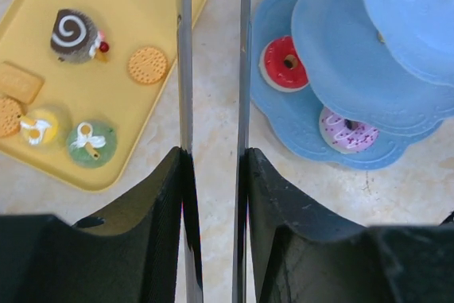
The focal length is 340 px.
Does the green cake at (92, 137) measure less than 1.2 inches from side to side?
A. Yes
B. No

B

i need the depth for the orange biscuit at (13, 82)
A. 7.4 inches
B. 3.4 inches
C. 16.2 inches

C

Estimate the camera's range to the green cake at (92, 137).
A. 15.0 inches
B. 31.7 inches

A

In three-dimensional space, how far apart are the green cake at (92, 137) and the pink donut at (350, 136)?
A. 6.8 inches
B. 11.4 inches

B

